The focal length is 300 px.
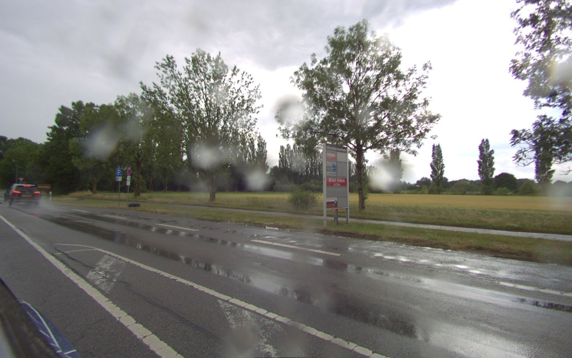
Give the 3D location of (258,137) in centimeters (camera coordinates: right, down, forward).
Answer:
(-251, -414, 3166)

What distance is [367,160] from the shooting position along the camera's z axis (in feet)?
71.9

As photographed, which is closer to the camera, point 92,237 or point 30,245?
point 30,245

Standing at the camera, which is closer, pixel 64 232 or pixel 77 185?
pixel 64 232

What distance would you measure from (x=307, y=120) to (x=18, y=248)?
45.6 ft

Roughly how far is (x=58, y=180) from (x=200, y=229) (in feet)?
173

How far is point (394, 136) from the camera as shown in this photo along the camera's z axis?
17.1m

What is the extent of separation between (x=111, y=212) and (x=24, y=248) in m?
12.8

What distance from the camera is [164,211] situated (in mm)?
20571

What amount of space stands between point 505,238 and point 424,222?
5122 mm

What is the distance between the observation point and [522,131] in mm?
13903

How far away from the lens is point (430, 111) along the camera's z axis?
16038mm

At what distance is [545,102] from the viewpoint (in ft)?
40.1

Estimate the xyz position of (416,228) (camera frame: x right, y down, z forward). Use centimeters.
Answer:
(519, 189, 1143)

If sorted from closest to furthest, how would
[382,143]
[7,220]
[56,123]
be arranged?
1. [7,220]
2. [382,143]
3. [56,123]

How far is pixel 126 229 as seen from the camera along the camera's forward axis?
34.2 feet

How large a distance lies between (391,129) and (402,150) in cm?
193

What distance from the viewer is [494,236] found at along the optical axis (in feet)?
31.9

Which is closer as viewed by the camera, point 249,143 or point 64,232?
point 64,232

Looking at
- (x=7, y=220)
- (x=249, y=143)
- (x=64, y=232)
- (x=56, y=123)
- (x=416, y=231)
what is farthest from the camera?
(x=56, y=123)

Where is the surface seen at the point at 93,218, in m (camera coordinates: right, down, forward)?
(-9.11, 1.91, 14.42)

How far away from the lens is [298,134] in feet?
60.0

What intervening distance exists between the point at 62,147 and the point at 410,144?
152ft
